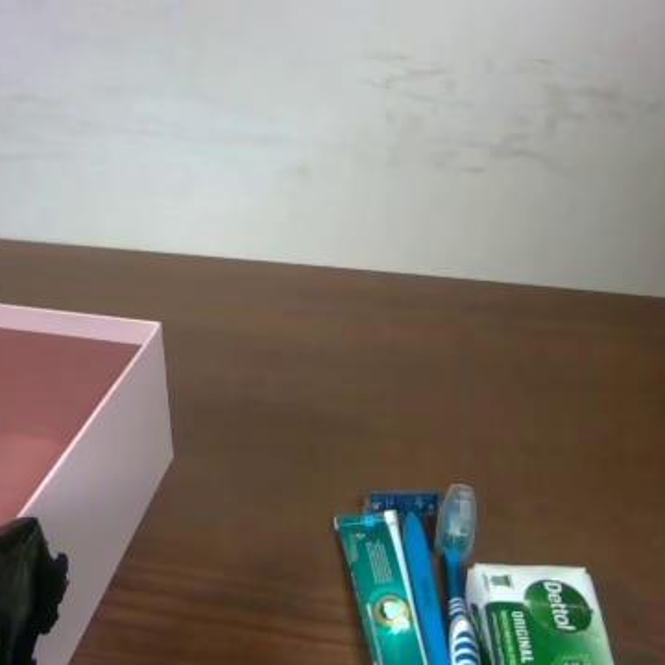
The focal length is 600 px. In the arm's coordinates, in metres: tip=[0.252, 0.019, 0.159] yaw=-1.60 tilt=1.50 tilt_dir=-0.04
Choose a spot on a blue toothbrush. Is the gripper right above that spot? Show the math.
Blue toothbrush: pixel (449, 553)
Going straight down, the gripper lands: below the picture
Offset right in the picture ≈ 0.066 m
Offset up in the picture ≈ 0.139 m
Picture right, in the arm's axes = (cos(yaw), sin(yaw)) = (cos(-1.60), sin(-1.60)) = (-0.029, -1.000)
Picture up, in the arm's axes = (-sin(yaw), cos(yaw)) = (1.000, -0.029)
Move = offset right × picture right + offset up × picture up = 0.066 × (-0.029, -1.000) + 0.139 × (1.000, -0.029) = (0.137, -0.070) m
Target = tip + move = (0.252, 0.019) + (0.137, -0.070) = (0.389, -0.051) m
Distance to move = √(0.137² + (-0.070)²) = 0.154 m
Lined up (within 0.02 m)? 0.154 ≥ 0.02, so no
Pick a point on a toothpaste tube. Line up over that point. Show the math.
Toothpaste tube: pixel (379, 582)
Going straight down, the gripper lands: below the picture
Offset right in the picture ≈ 0.031 m
Offset up in the picture ≈ 0.117 m
Picture right, in the arm's axes = (cos(yaw), sin(yaw)) = (cos(-1.60), sin(-1.60)) = (-0.029, -1.000)
Picture up, in the arm's axes = (-sin(yaw), cos(yaw)) = (1.000, -0.029)
Move = offset right × picture right + offset up × picture up = 0.031 × (-0.029, -1.000) + 0.117 × (1.000, -0.029) = (0.116, -0.034) m
Target = tip + move = (0.252, 0.019) + (0.116, -0.034) = (0.368, -0.015) m
Distance to move = √(0.116² + (-0.034)²) = 0.121 m
Lined up before moving (within 0.02 m)? 0.121 ≥ 0.02, so no
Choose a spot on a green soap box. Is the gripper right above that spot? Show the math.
Green soap box: pixel (542, 619)
Going straight down, the gripper lands: below the picture
Offset right in the picture ≈ 0.093 m
Offset up in the picture ≈ 0.091 m
Picture right, in the arm's axes = (cos(yaw), sin(yaw)) = (cos(-1.60), sin(-1.60)) = (-0.029, -1.000)
Picture up, in the arm's axes = (-sin(yaw), cos(yaw)) = (1.000, -0.029)
Move = offset right × picture right + offset up × picture up = 0.093 × (-0.029, -1.000) + 0.091 × (1.000, -0.029) = (0.088, -0.096) m
Target = tip + move = (0.252, 0.019) + (0.088, -0.096) = (0.340, -0.077) m
Distance to move = √(0.088² + (-0.096)²) = 0.130 m
Lined up (within 0.02 m)? 0.130 ≥ 0.02, so no
